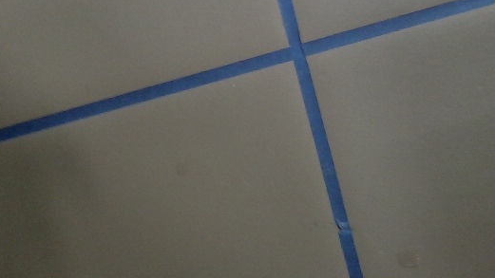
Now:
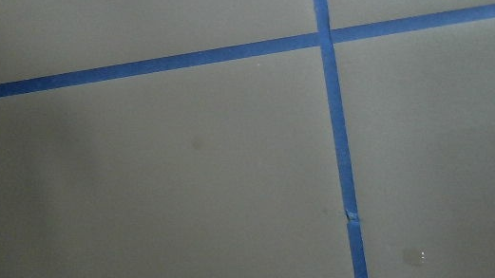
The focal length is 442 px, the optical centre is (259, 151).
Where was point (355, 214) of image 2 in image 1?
[346, 223]
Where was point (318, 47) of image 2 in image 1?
[292, 62]
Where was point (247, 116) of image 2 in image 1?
[228, 137]
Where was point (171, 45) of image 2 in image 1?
[146, 75]
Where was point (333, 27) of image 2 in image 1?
[303, 40]
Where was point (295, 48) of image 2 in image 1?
[268, 65]
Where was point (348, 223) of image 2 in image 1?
[339, 233]
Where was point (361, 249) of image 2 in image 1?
[355, 256]
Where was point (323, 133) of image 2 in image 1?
[305, 146]
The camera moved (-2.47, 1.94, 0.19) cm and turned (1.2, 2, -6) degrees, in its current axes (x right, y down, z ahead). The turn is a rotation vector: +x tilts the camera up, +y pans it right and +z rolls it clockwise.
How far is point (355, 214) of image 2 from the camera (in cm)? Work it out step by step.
Same point in image 1: (346, 223)
Lens distortion: small
With the camera's turn undone = (346, 223) rotated by (-1.2, -2, 6) degrees = (322, 240)
Parallax in x = 322 - 355 = -33 px
Pixels from centre = 322 - 259 = 63 px
Depth = (focal length × move right - pixels from centre × move ahead) / parallax = (442 × (-2.47) - 63 × 0.19) / (-33) = (-1091.74 - 11.97) / (-33) = -1103.71 / (-33) = 33.4 cm
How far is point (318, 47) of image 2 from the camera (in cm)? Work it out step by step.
Same point in image 1: (292, 62)
Lens distortion: small
With the camera's turn undone = (292, 62) rotated by (-1.2, -2, 6) degrees = (285, 75)
Parallax in x = 285 - 318 = -33 px
Pixels from centre = 285 - 259 = 26 px
Depth = (focal length × move right - pixels from centre × move ahead) / parallax = (442 × (-2.47) - 26 × 0.19) / (-33) = (-1091.74 - 4.94) / (-33) = -1096.68 / (-33) = 33.2 cm
